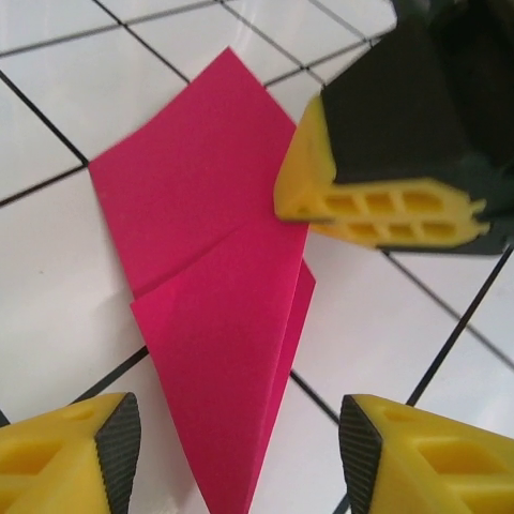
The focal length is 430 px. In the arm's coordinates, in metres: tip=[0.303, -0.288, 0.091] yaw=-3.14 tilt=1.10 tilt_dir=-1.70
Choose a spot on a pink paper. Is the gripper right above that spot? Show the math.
Pink paper: at (222, 323)
Going straight down, the gripper lands at: (192, 461)
Error right in the picture ~ 0.005 m
Error up in the picture ~ 0.044 m
Picture right, in the arm's axes = (cos(yaw), sin(yaw)) = (cos(-3.14), sin(-3.14)) = (-1.000, -0.002)
Picture up, in the arm's axes = (-sin(yaw), cos(yaw)) = (0.002, -1.000)
Move = error right * picture right + error up * picture up = 0.005 * (-1.000, -0.002) + 0.044 * (0.002, -1.000) = (-0.005, -0.044) m
Target = tip + move = (0.303, -0.288) + (-0.005, -0.044) = (0.298, -0.332) m
Distance to move = sqrt((-0.005)**2 + (-0.044)**2) = 0.044 m
Lined up (within 0.02 m)? 0.044 >= 0.02, so no
